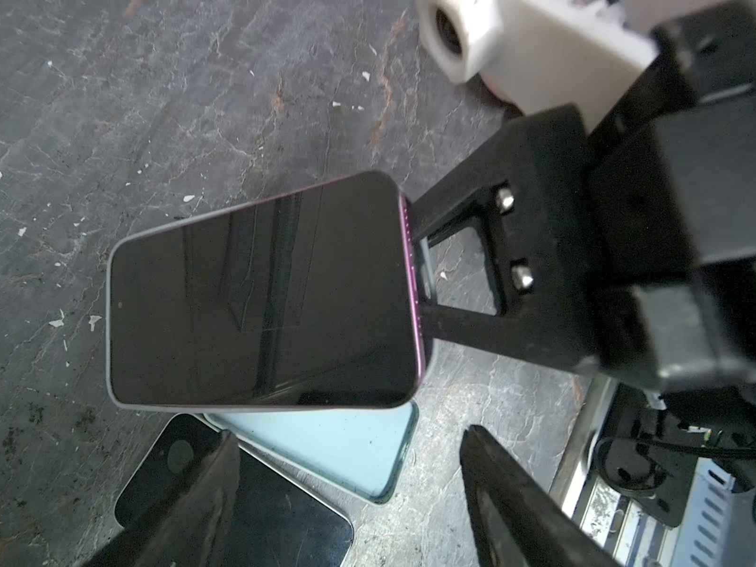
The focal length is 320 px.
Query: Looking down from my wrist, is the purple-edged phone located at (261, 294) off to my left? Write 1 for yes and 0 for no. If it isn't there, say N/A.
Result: 1
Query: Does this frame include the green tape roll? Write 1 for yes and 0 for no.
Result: 0
